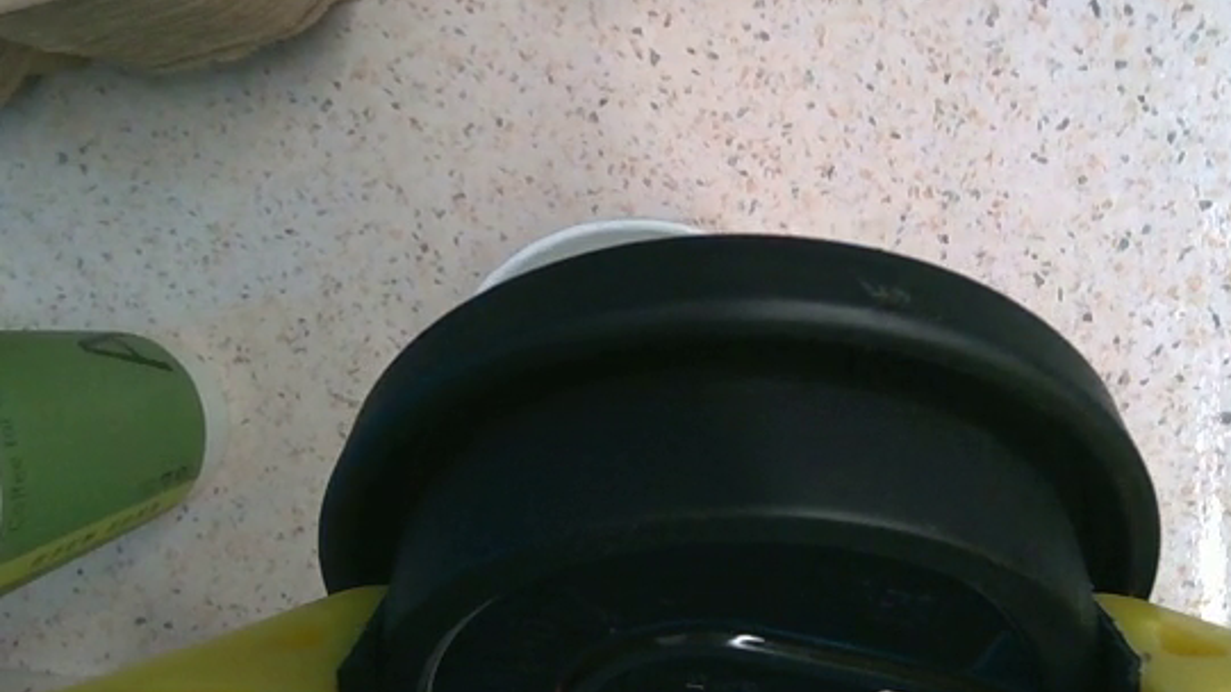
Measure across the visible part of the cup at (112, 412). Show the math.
Physical size: about 6.4 cm
Opposite edges: (112, 333), (112, 538)
Size in pixels = 538 - 333 = 205 px
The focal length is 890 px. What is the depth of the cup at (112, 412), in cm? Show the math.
Depth = focal length * physical size / size in pixels = 890 * 6.4 / 205 = 27.8 cm
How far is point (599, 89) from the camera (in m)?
0.28
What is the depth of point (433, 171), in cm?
29.1
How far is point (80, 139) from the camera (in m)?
0.31
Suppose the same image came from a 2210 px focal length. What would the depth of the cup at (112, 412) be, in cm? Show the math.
Depth = focal length * physical size / size in pixels = 2210 * 6.4 / 205 = 69.0 cm
